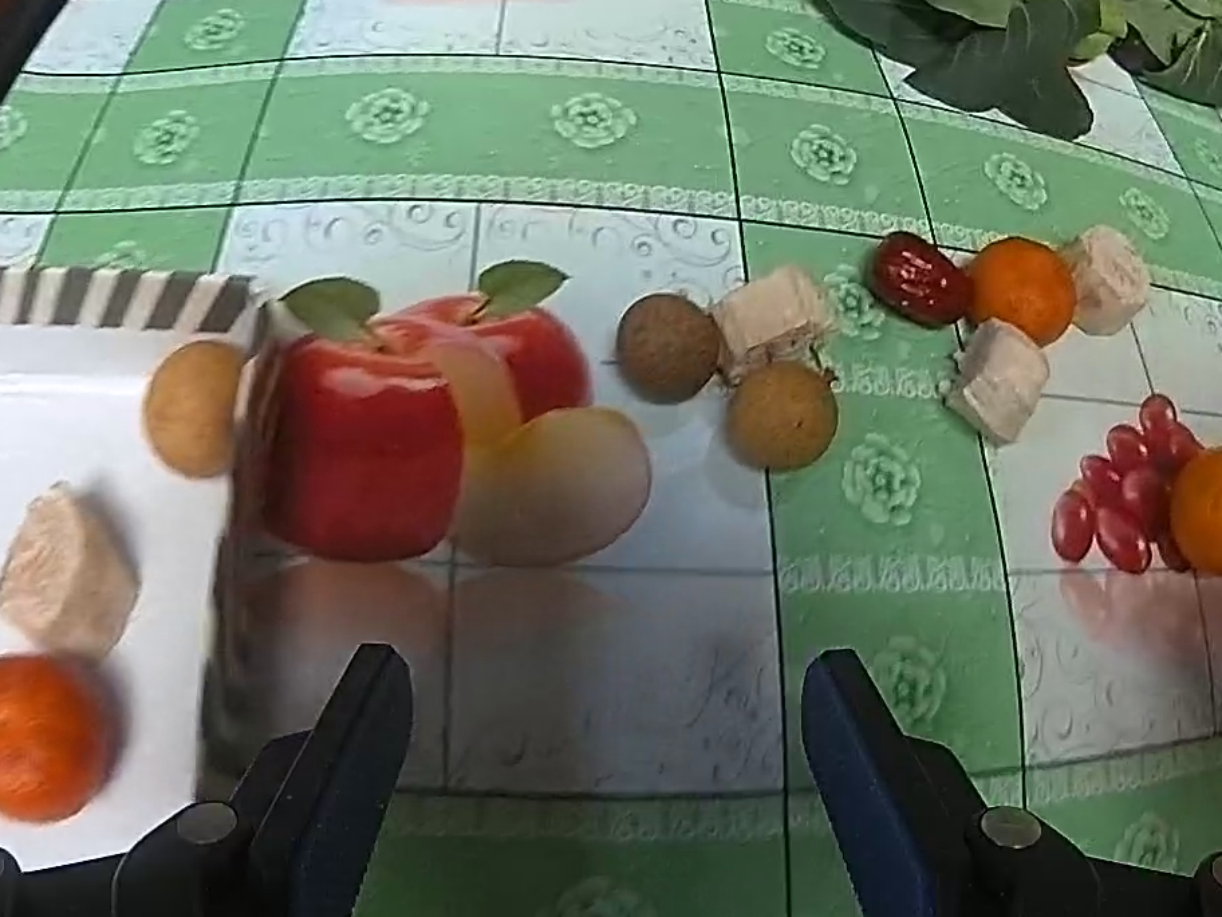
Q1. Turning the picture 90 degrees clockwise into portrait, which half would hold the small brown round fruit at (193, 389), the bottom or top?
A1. Top.

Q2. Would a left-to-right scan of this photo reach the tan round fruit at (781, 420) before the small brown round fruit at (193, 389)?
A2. No.

